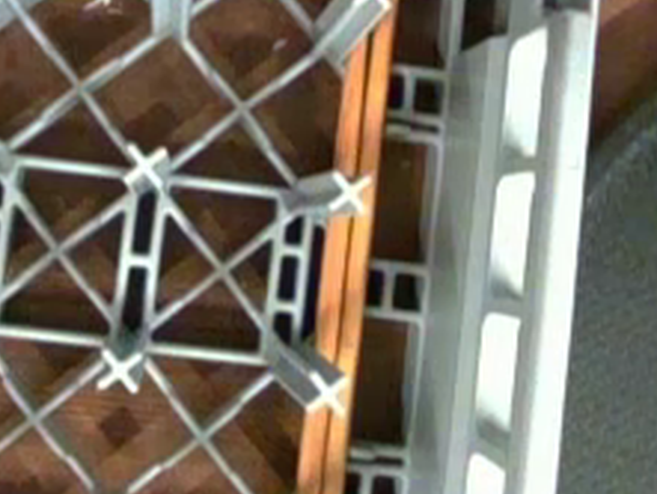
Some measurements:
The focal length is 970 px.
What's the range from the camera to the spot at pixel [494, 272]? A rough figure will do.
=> Its depth is about 285 millimeters.
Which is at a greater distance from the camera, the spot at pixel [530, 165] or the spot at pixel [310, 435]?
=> That would be the spot at pixel [310, 435].
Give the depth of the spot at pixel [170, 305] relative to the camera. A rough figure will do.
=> That's 320 millimeters.
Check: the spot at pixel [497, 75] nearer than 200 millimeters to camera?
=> No
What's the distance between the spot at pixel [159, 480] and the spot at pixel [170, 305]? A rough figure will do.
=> Roughly 60 millimeters in a straight line.
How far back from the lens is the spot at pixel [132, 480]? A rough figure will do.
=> Roughly 320 millimeters.
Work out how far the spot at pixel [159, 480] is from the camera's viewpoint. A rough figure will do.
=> It's 329 millimeters away.
